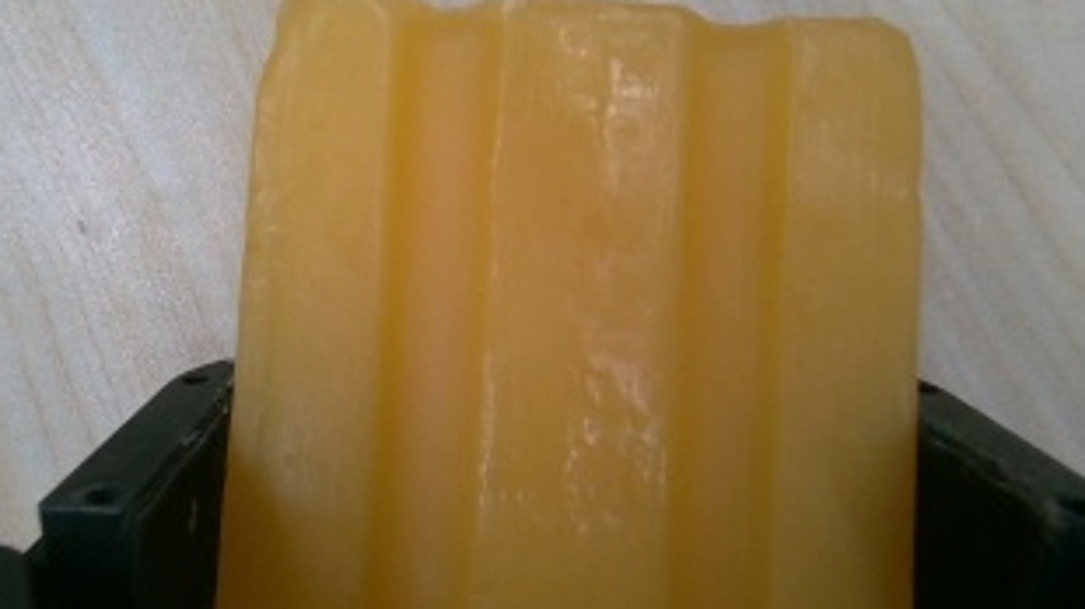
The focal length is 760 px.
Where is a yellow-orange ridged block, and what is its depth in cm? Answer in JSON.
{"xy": [568, 397], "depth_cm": 7.2}
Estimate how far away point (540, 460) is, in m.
0.071
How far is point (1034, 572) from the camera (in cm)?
6.3
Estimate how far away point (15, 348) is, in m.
0.109
